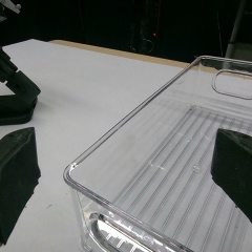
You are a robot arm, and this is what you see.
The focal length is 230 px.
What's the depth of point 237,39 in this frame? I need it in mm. 1613
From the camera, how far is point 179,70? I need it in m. 0.468
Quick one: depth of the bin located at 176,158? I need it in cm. 25.1
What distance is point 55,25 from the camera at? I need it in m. 1.562
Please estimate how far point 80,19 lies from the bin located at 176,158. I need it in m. 1.603
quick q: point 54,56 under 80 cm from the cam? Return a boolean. True
